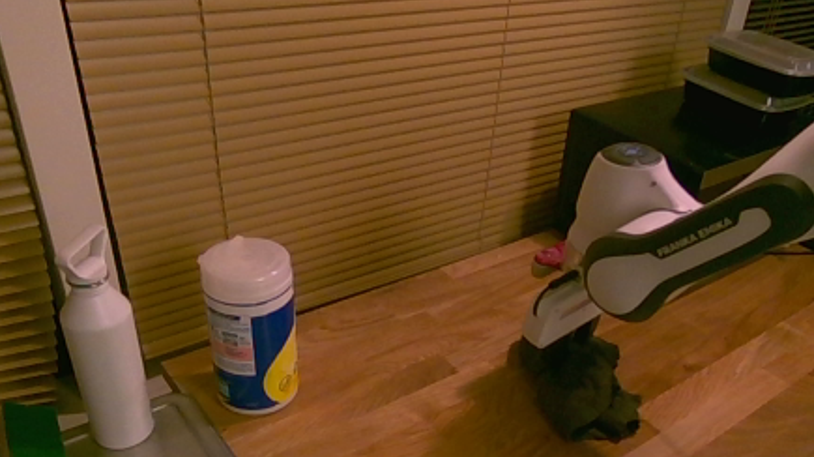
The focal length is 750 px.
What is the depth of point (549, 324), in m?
0.922
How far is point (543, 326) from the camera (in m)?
0.926
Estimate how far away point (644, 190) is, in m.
0.826
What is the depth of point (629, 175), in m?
0.818
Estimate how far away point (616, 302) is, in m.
0.777
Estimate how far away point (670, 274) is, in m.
0.732
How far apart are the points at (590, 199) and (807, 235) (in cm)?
26.3
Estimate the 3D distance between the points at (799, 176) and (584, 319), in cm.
38.7
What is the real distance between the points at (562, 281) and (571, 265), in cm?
3.0
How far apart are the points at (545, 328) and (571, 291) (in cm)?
5.6
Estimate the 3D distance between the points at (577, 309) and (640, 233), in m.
0.200
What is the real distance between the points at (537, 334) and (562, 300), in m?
0.057
